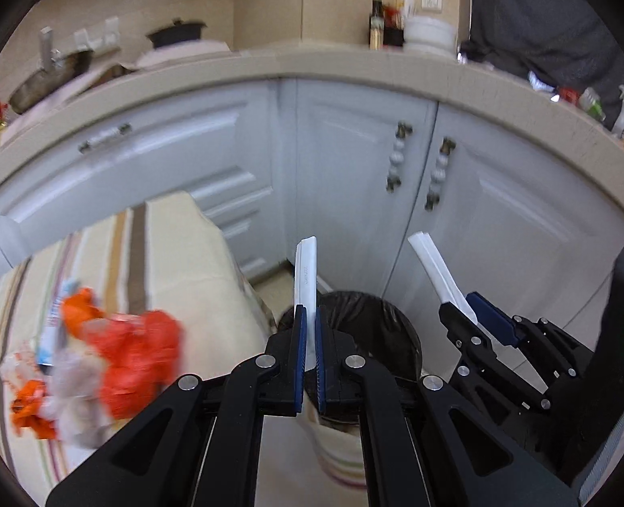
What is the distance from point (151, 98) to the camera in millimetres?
331

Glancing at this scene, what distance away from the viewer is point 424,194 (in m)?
0.363

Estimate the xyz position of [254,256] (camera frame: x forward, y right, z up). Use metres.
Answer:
(0.805, -0.190, -0.009)

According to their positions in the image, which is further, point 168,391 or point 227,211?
point 227,211

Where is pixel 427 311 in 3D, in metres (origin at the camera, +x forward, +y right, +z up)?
(0.462, 0.237, -0.119)

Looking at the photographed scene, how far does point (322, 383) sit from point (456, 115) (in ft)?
1.159

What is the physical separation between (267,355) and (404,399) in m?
0.049

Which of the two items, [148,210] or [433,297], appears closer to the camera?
[148,210]

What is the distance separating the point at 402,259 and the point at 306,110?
0.384 m

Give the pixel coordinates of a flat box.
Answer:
[306, 274]

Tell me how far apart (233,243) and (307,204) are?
0.827ft

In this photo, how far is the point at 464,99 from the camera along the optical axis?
215 millimetres

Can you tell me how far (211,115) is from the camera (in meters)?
0.452

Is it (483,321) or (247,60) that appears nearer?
(483,321)

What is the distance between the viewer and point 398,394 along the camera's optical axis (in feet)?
0.204

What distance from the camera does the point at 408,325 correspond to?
0.440m

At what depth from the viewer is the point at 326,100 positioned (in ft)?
1.414

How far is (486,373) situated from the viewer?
9.3 cm
